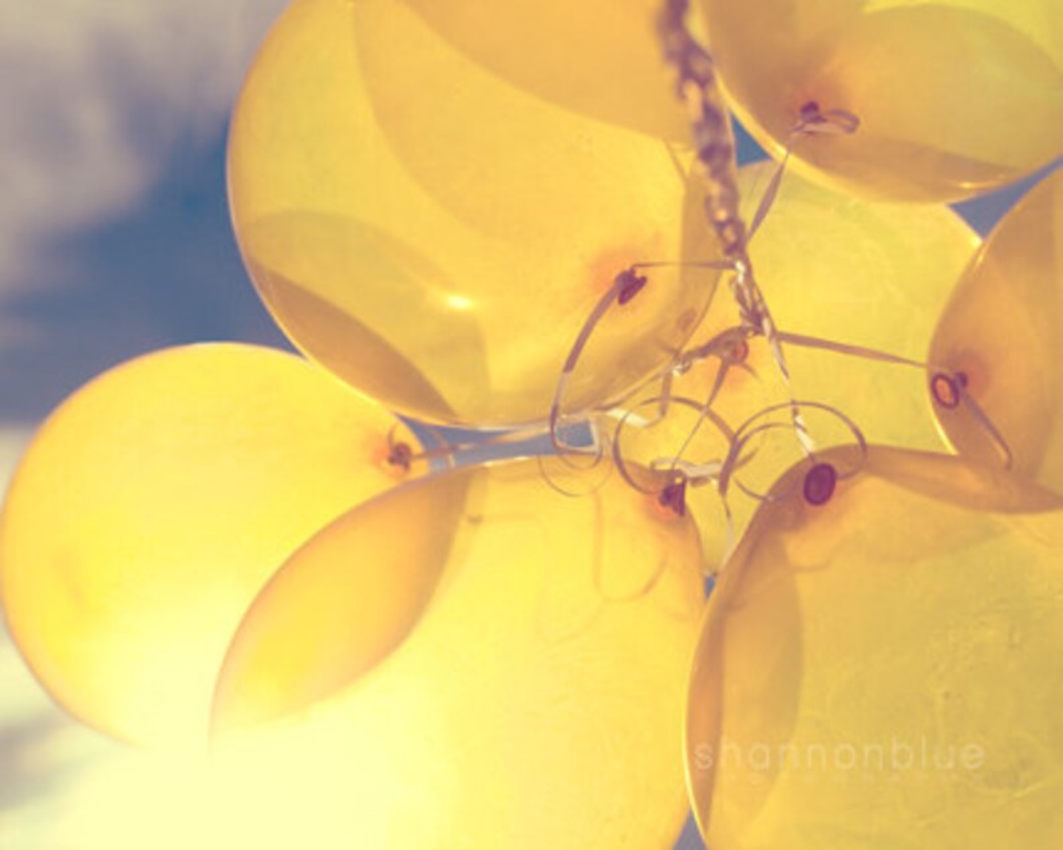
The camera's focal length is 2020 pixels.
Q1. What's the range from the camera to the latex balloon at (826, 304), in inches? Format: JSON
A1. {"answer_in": 46.6}

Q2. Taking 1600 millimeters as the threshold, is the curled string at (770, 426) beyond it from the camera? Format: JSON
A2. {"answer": false}

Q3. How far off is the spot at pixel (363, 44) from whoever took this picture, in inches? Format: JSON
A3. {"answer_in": 38.4}

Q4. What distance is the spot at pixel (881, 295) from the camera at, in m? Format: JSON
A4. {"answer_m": 1.183}

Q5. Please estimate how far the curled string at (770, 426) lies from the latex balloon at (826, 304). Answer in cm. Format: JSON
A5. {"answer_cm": 12.0}

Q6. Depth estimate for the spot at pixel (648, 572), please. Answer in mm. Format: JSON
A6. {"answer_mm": 1063}

